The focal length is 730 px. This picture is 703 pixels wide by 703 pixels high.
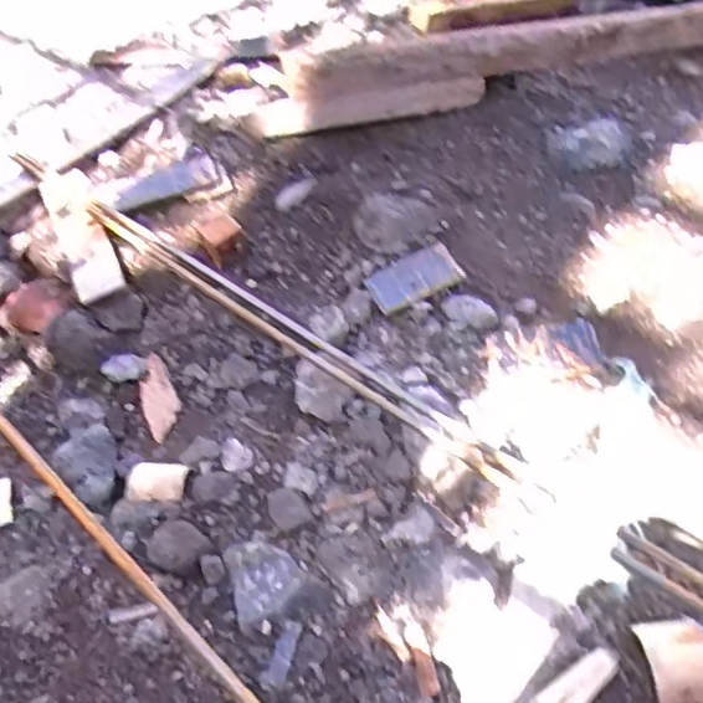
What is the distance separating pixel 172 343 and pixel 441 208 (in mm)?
378

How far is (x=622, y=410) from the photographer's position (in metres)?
0.765

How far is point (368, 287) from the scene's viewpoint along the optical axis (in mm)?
875

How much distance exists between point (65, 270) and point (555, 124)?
0.705m

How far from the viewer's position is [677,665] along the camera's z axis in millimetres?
595

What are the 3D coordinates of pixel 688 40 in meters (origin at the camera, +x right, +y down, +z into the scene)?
(0.515, -0.475, 1.111)

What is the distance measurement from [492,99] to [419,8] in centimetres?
24.8

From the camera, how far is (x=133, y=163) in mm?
1069

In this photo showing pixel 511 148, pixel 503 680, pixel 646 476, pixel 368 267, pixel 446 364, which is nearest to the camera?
pixel 503 680

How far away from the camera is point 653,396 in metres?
0.761

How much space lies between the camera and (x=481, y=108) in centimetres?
109.3

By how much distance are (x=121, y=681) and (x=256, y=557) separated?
0.502ft

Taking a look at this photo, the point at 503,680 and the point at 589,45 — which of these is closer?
the point at 503,680

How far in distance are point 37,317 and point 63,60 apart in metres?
0.589

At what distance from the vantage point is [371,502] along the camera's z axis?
716 mm

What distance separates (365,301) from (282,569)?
33.6 cm

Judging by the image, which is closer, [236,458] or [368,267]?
[236,458]

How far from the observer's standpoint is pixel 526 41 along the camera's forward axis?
107.1cm

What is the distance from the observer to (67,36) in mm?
1321

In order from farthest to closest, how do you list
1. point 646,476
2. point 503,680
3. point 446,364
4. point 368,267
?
point 368,267, point 446,364, point 646,476, point 503,680

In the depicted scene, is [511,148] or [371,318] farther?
[511,148]

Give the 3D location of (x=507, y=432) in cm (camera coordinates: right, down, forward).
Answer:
(16.4, 8.6, 76.5)

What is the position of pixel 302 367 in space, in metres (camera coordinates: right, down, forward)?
(-0.056, 0.018, 0.824)
